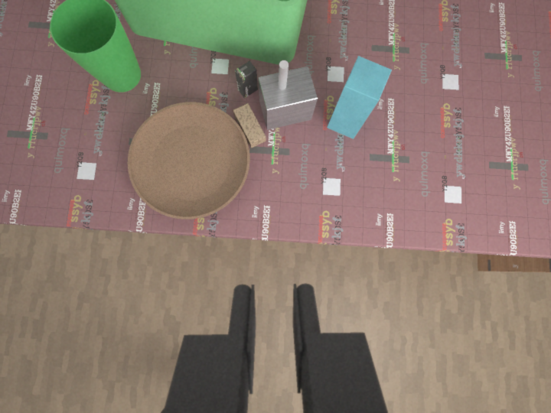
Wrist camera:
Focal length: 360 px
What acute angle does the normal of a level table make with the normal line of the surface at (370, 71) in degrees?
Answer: 0
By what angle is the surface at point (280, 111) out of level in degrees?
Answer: 90
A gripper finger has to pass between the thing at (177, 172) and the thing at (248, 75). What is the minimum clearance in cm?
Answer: 4.0
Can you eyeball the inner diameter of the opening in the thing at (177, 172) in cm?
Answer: 16.2
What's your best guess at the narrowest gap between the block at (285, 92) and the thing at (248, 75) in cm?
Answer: 1.6
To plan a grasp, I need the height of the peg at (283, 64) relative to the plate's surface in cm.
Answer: 5.0
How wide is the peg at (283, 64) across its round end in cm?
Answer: 1.1
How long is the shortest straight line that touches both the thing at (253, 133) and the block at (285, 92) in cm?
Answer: 0.9
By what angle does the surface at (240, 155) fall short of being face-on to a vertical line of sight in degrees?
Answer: 26
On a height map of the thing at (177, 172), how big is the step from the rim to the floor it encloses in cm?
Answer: 1.6
